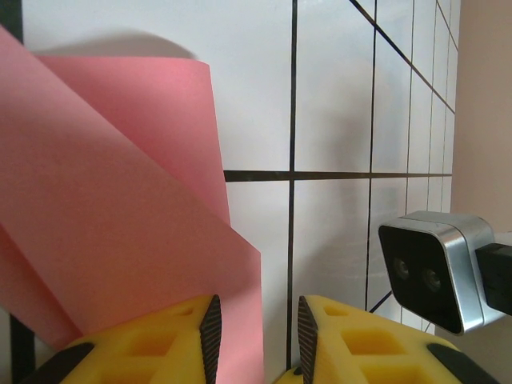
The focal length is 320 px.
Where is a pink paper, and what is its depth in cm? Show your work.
Location: (123, 246)
Opposite edges: (53, 295), (163, 170)
Apparent span = √((163 − 53)² + (295 − 170)²) = 167 px
Actual span ≈ 3.6 cm
Depth = focal length × actual span / apparent span = 320 × 3.6 / 167 = 6.9 cm
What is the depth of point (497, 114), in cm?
53.3
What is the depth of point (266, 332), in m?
0.130
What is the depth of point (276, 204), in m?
0.131
